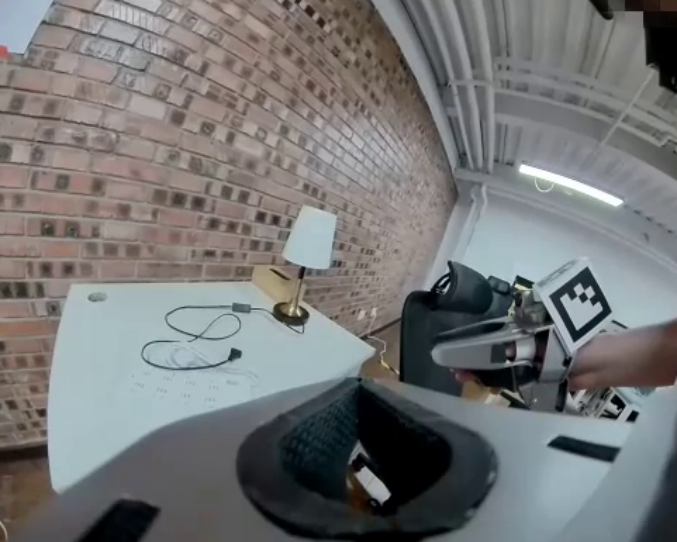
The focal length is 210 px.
quick q: the point at (541,240) farther from cam than the point at (183,241)? Yes or no?
=> Yes
How much distance separates the camera from the point at (437,382), in centimetres? Number only.
=> 65.7
If you measured straight from the point at (437,382) to the lamp @ (308,241) with a ruler, what would you get, in centimetres? Number only.
=> 65.7
what depth is the lamp @ (308,241) at
Report lengths in centimetres. Number only.
=> 63.2
Measure how far the point at (183,241) and the point at (479,313) are from each other. Report lengths in centimetres. Number only.
=> 109.9
Range to the point at (479,313), in centimetres? Number only.
=> 69.7
What's the distance from my viewpoint to the point at (535,248), in centimetres? Number only.
=> 246.9
Distance between the point at (223,286) and the point at (254,99) please
Report lengths in centimetres. Number only.
=> 70.4
